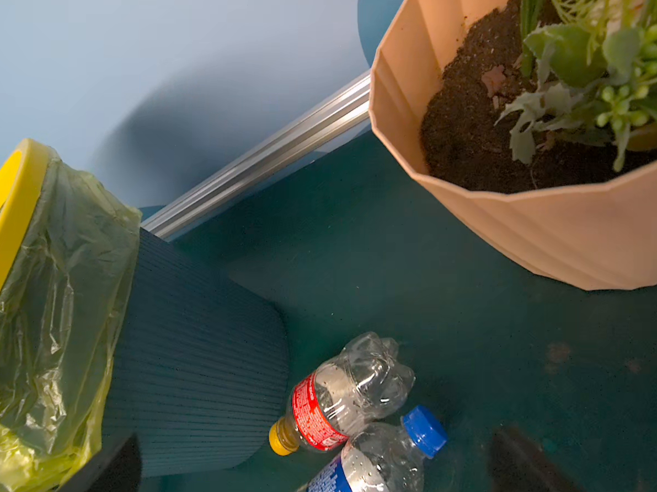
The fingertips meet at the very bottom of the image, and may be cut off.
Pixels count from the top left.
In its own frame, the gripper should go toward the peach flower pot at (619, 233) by 14 centimeters right and 2 centimeters up.
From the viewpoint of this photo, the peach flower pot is 16 centimeters away.
